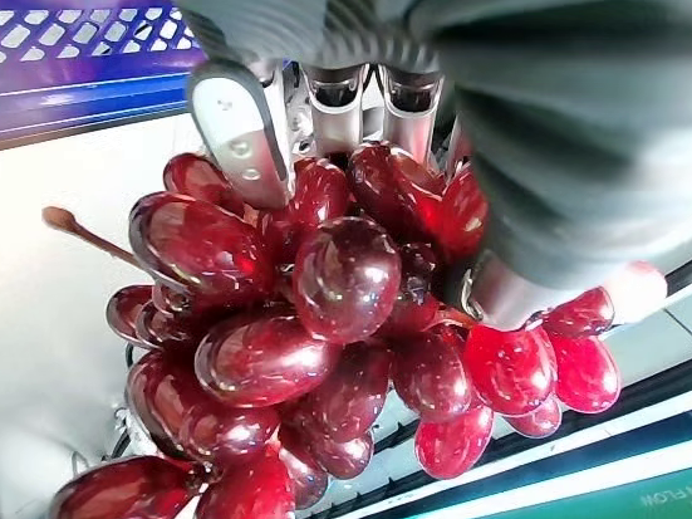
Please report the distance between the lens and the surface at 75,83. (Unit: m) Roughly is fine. 0.34 m.
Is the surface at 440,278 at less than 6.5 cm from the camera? No.
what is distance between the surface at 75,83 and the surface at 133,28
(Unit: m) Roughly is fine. 0.09 m.
